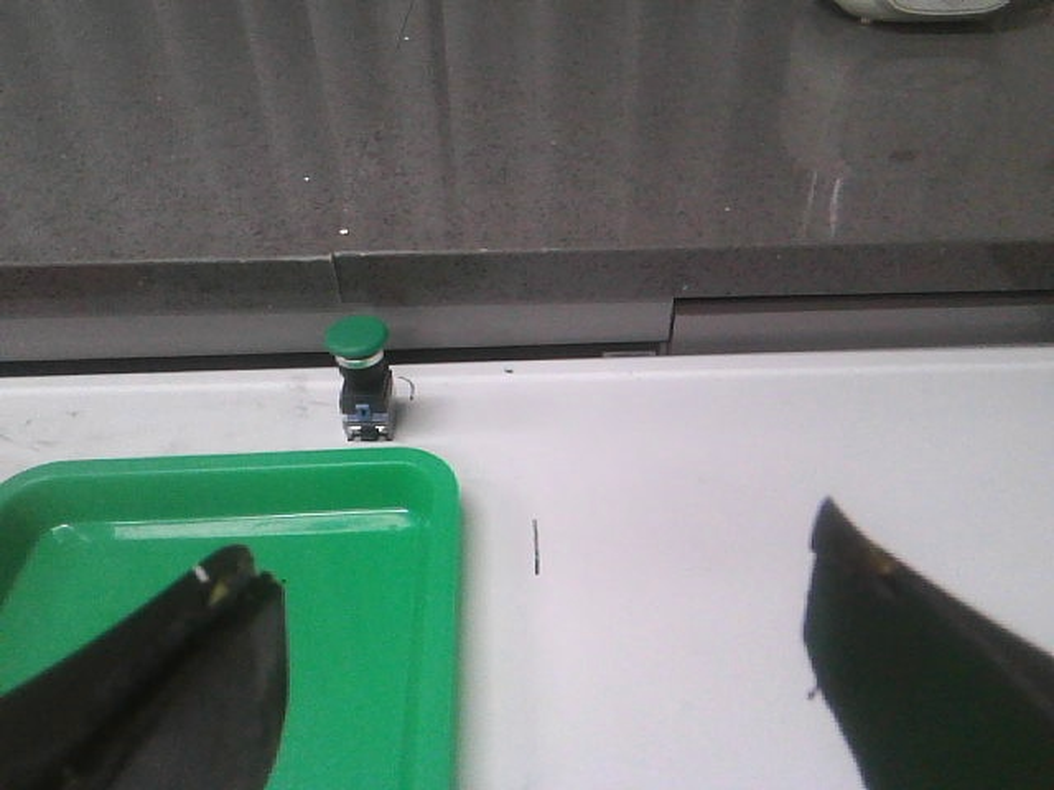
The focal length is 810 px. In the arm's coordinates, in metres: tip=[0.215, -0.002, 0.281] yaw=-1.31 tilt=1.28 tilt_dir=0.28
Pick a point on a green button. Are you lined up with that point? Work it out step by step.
Green button: at (361, 379)
Going straight down, the gripper lands: below the image
Error right in the image ~ -0.114 m
Error up in the image ~ 0.315 m
Image right, in the arm's axes = (cos(yaw), sin(yaw)) = (cos(-1.31), sin(-1.31)) = (0.258, -0.966)
Image up, in the arm's axes = (-sin(yaw), cos(yaw)) = (0.966, 0.258)
Move = error right * image right + error up * image up = -0.114 * (0.258, -0.966) + 0.315 * (0.966, 0.258) = (0.275, 0.191) m
Goal = tip + move = (0.215, -0.002) + (0.275, 0.191) = (0.490, 0.189) m
Distance to move = sqrt(0.275**2 + 0.191**2) = 0.335 m
Lined up (within 0.02 m)? 0.335 >= 0.02, so no
